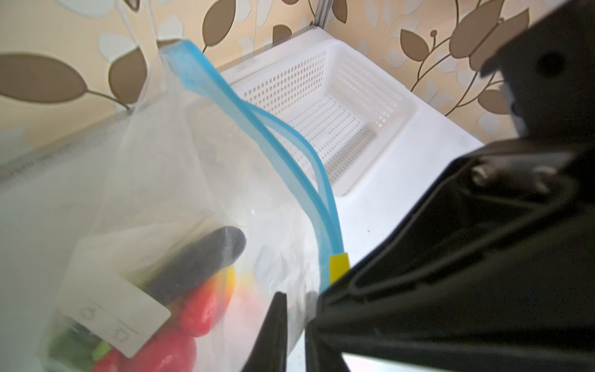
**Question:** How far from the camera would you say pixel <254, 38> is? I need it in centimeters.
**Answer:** Approximately 57.6 centimeters

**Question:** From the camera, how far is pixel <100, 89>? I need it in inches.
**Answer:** Approximately 14.5 inches

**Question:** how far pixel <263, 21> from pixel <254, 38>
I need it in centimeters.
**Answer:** Approximately 4.8 centimeters

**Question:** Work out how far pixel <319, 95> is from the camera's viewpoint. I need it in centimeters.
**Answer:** Approximately 53.8 centimeters

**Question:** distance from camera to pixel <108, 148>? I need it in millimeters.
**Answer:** Approximately 358 millimeters

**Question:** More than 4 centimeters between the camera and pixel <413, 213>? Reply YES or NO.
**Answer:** YES

